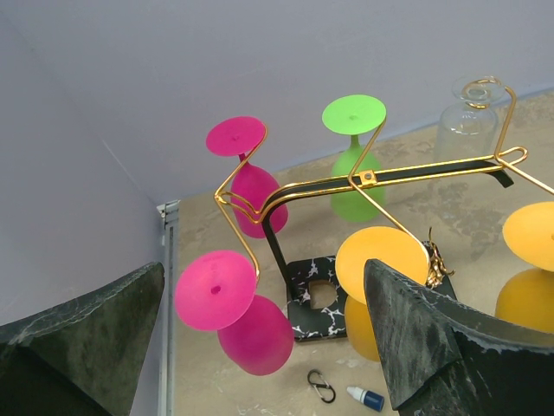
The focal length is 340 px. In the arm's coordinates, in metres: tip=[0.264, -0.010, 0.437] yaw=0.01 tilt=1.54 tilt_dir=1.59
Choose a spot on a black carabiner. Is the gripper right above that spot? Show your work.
Black carabiner: pixel (321, 386)
Spot straight below the gripper: below the picture
Gap right in the picture ≈ -0.023 m
Gap up in the picture ≈ 0.046 m
Picture right, in the arm's axes = (cos(yaw), sin(yaw)) = (cos(0.01), sin(0.01)) = (1.000, 0.010)
Picture up, in the arm's axes = (-sin(yaw), cos(yaw)) = (-0.010, 1.000)
Move = gap right * picture right + gap up * picture up = -0.023 * (1.000, 0.010) + 0.046 * (-0.010, 1.000) = (-0.023, 0.046) m
New position = tip + move = (0.264, -0.010) + (-0.023, 0.046) = (0.241, 0.036) m
Length of the move = sqrt((-0.023)^2 + 0.046^2) = 0.051 m
Lined up (within 0.02 m)? 0.051 >= 0.02, so no
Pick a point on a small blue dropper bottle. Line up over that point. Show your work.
Small blue dropper bottle: pixel (366, 398)
Spot straight below the gripper: below the picture
Gap right in the picture ≈ 0.040 m
Gap up in the picture ≈ 0.024 m
Picture right, in the arm's axes = (cos(yaw), sin(yaw)) = (cos(0.01), sin(0.01)) = (1.000, 0.010)
Picture up, in the arm's axes = (-sin(yaw), cos(yaw)) = (-0.010, 1.000)
Move = gap right * picture right + gap up * picture up = 0.040 * (1.000, 0.010) + 0.024 * (-0.010, 1.000) = (0.040, 0.024) m
New position = tip + move = (0.264, -0.010) + (0.040, 0.024) = (0.304, 0.014) m
Length of the move = sqrt(0.040^2 + 0.024^2) = 0.047 m
Lined up before moving (within 0.02 m)? 0.047 >= 0.02, so no
